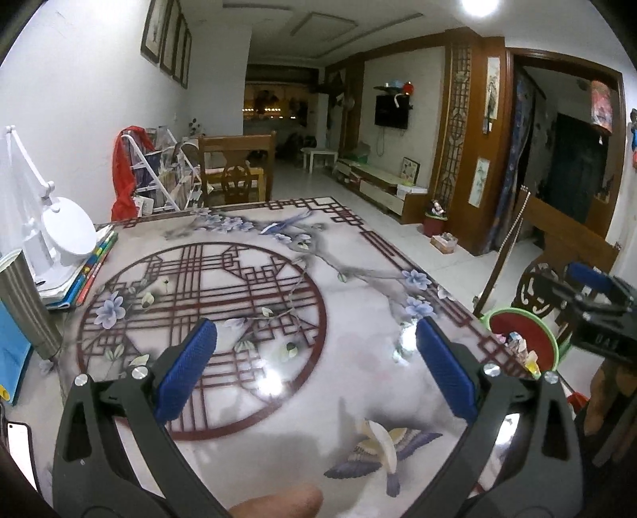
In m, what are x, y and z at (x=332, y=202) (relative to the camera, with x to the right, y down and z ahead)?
(0.052, -0.158, 0.806)

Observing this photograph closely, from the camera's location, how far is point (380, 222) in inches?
104.26

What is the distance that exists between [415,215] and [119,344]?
282.9 centimetres

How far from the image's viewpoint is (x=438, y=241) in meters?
2.163

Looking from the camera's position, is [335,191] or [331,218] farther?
[335,191]

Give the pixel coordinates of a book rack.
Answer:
[159, 175]

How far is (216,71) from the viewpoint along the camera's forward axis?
2511 mm

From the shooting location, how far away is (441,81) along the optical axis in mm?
2013

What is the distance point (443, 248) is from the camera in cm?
210.8

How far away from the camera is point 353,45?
9.520 ft

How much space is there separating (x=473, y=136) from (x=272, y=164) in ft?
6.509

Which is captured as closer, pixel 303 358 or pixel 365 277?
pixel 303 358

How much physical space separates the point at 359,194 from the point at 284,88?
128.67 inches

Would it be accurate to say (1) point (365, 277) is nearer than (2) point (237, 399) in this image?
No

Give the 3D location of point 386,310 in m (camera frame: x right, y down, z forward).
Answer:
(0.110, 0.096, 0.368)

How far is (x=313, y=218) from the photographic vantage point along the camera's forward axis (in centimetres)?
66.7

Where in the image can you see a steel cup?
(24, 303)

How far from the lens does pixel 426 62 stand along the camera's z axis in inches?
82.47

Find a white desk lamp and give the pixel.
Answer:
(60, 231)

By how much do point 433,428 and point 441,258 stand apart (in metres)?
2.101

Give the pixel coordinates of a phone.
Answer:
[18,438]
